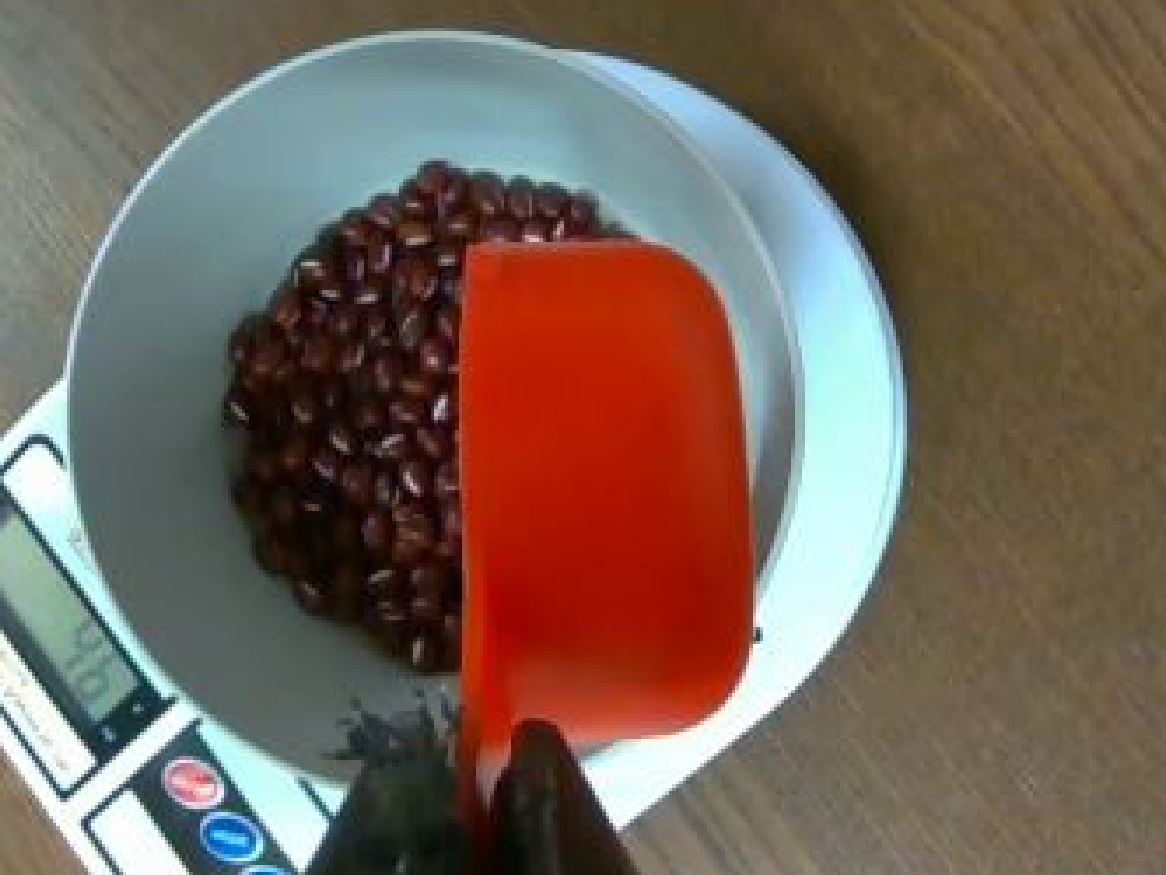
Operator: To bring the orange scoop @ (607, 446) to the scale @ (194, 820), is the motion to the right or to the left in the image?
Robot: left
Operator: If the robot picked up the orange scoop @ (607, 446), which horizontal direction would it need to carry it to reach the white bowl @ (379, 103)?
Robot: left
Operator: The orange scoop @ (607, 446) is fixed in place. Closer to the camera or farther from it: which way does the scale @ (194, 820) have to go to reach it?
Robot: closer
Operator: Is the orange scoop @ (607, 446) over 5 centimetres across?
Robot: no
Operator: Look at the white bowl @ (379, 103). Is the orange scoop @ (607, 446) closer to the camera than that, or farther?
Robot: closer
